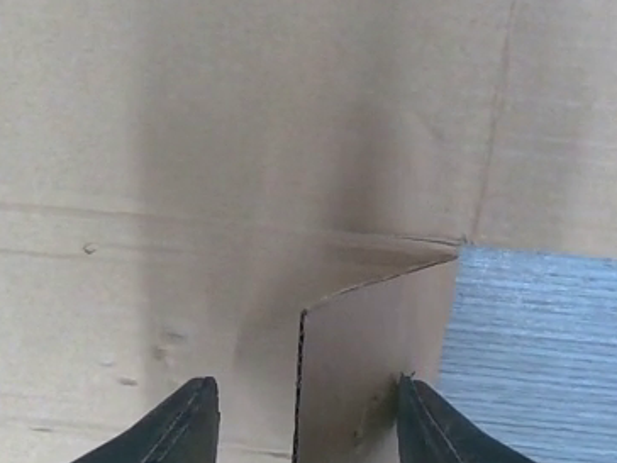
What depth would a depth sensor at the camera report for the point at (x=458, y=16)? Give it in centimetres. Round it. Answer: 14
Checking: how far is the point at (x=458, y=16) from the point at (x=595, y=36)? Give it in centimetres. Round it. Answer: 3
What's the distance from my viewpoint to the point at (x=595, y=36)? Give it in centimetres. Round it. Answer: 14
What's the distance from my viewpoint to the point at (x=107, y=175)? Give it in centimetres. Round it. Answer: 15
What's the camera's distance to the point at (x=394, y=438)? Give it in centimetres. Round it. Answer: 15
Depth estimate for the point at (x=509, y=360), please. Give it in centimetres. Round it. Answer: 16
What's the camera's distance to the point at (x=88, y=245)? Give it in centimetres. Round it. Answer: 16
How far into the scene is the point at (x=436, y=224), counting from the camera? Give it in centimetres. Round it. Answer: 15
